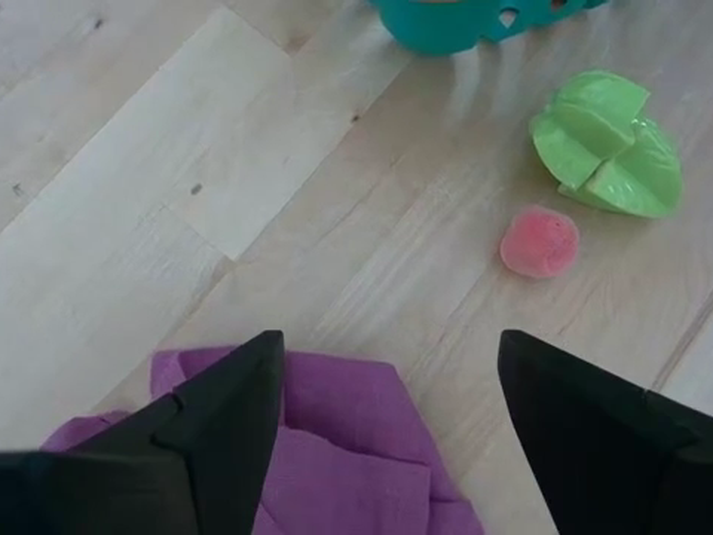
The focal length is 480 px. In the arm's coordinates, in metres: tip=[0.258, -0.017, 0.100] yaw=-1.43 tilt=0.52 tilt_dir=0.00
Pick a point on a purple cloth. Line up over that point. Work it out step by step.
Purple cloth: pixel (357, 476)
Going straight down, the gripper lands at: (359, 355)
Gap right in the image: about -0.002 m
Gap up in the image: about -0.045 m
Image right, in the arm's axes = (cos(yaw), sin(yaw)) = (cos(-1.43), sin(-1.43)) = (0.140, -0.990)
Image up, in the arm's axes = (-sin(yaw), cos(yaw)) = (0.990, 0.140)
Move = gap right * image right + gap up * image up = -0.002 * (0.140, -0.990) + (-0.045) * (0.990, 0.140) = (-0.045, -0.004) m
Goal = tip + move = (0.258, -0.017) + (-0.045, -0.004) = (0.213, -0.021) m
Length of the move = sqrt((-0.045)^2 + (-0.004)^2) = 0.045 m
Lined up to begin with (within 0.02 m)? 0.045 >= 0.02, so no
